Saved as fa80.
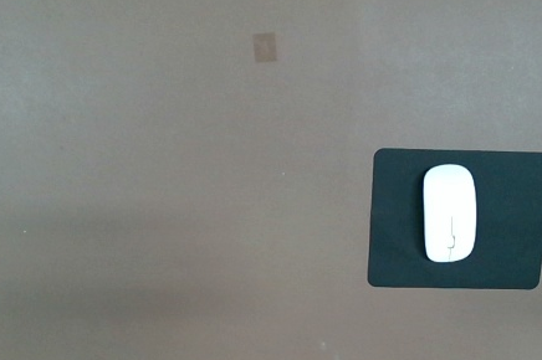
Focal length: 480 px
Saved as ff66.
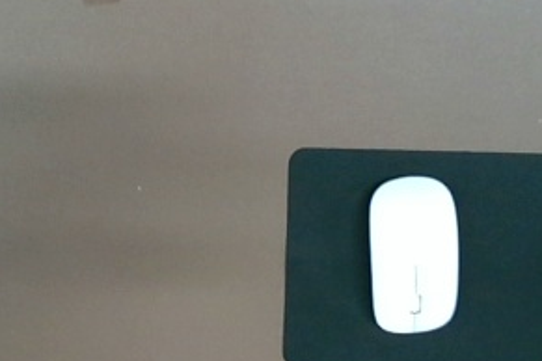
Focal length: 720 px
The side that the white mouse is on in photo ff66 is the right.
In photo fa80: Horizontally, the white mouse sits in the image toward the right.
